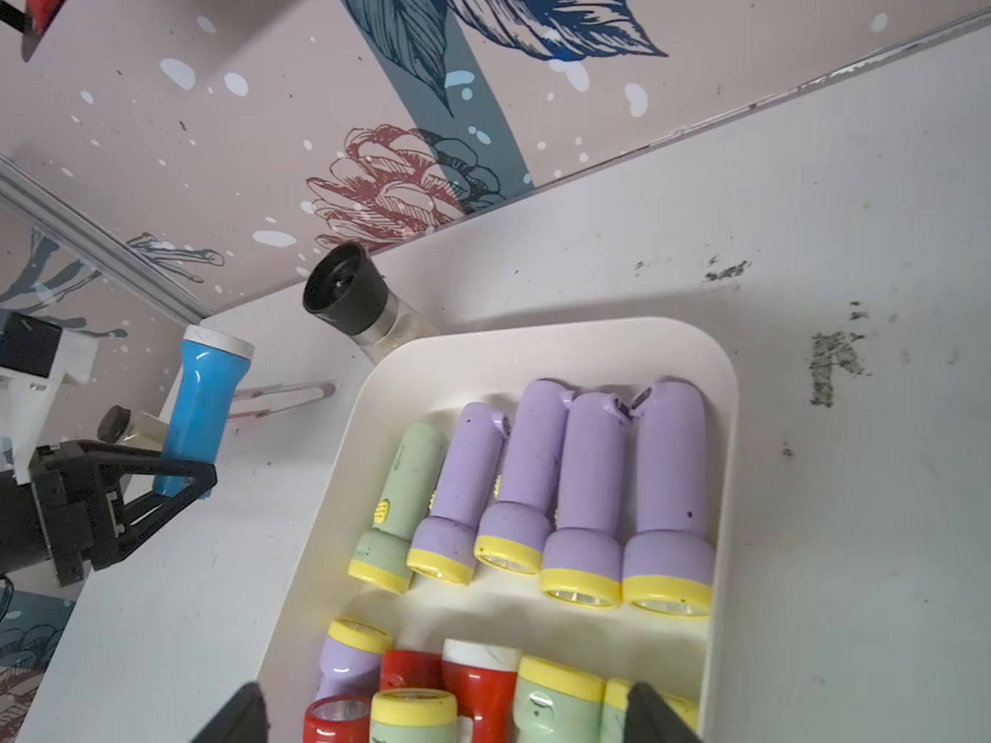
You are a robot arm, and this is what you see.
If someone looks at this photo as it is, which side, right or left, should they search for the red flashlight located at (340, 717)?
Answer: left
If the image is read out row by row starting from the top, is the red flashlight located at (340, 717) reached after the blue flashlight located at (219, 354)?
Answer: yes
